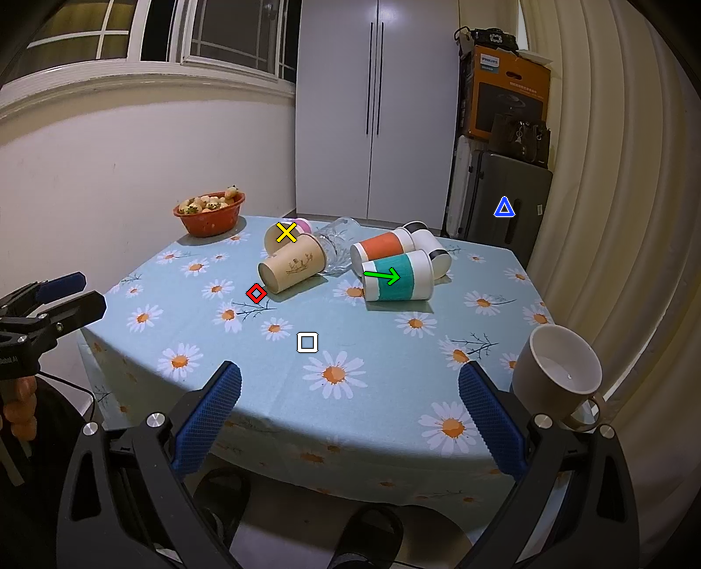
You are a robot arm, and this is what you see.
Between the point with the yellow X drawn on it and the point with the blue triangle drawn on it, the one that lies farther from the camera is the point with the blue triangle drawn on it.
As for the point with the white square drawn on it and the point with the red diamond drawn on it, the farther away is the point with the red diamond drawn on it.
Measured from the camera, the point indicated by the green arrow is 0.349 meters away.
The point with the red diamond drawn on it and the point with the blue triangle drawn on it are 1.132 meters apart.
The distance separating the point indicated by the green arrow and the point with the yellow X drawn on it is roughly 0.209 meters.
